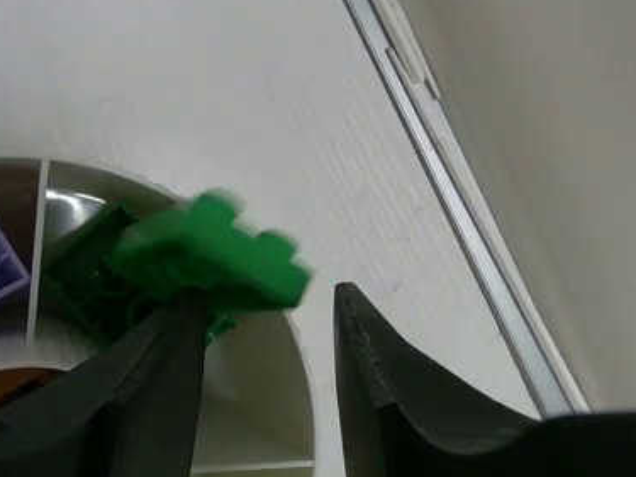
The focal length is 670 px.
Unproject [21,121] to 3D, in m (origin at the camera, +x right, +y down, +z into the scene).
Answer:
(-0.106, -0.042, 0.233)

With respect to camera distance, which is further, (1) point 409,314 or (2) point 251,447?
(1) point 409,314

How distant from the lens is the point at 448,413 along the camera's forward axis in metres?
0.080

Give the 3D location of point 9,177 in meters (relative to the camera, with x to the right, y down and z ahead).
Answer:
(-0.070, -0.014, 0.149)

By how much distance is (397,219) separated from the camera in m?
0.296

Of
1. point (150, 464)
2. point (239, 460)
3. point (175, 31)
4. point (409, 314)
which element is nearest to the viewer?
point (150, 464)

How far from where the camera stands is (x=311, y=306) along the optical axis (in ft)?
0.914

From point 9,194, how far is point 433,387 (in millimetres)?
111

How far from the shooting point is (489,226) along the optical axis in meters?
0.323

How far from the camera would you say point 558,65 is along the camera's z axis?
0.856ft

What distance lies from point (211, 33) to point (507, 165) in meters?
0.150

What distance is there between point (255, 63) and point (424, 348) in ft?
0.472

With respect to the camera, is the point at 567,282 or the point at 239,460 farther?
the point at 567,282

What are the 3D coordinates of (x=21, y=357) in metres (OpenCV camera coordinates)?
(-0.059, 0.024, 0.132)

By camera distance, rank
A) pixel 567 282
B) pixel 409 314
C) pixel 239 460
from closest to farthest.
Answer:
1. pixel 239 460
2. pixel 409 314
3. pixel 567 282

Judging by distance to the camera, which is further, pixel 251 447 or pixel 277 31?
pixel 277 31

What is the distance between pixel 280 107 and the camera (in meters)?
0.273

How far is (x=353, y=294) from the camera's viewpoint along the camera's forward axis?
0.138 meters

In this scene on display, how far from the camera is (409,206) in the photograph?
0.298 meters

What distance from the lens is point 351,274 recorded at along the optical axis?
287 mm

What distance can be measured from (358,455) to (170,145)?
18.6cm

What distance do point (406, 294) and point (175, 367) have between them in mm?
199

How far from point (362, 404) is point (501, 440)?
0.023 metres
